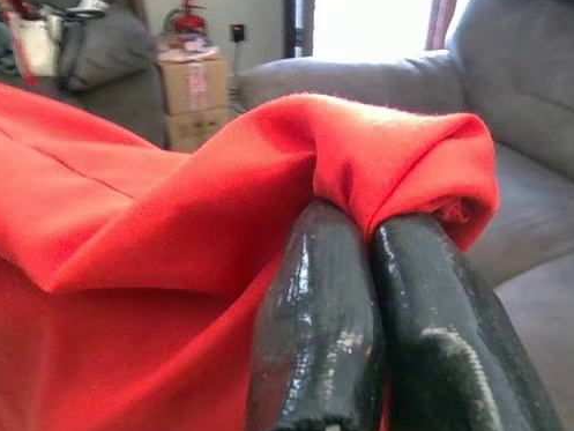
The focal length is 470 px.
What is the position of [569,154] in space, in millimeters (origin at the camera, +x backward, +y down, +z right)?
(-870, -118, 542)

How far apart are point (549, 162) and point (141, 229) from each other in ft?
3.216

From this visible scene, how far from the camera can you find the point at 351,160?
75mm

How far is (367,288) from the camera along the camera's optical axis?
60 millimetres

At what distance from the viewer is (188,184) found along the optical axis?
9.2 centimetres

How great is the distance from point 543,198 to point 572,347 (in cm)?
35.3

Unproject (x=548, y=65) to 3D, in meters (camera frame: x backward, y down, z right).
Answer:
(-0.920, -0.303, 0.526)

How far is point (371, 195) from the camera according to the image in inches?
2.82

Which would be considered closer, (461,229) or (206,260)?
(461,229)

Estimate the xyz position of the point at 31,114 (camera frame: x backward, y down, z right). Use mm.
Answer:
(-190, -40, -101)

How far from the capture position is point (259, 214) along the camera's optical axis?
9.4cm

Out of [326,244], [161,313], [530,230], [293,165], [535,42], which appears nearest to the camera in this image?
[326,244]

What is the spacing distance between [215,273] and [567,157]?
95.8 centimetres

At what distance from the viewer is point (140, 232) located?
9.4 centimetres

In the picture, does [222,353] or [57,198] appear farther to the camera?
[57,198]

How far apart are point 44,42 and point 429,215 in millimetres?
1526

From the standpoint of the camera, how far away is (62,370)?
12.1 centimetres

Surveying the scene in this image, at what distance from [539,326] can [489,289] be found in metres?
0.577

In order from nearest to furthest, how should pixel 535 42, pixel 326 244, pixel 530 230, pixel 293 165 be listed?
pixel 326 244, pixel 293 165, pixel 530 230, pixel 535 42

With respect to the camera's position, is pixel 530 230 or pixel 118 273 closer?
pixel 118 273

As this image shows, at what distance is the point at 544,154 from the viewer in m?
0.907

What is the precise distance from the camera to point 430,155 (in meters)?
0.075

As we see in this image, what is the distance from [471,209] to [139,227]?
63mm
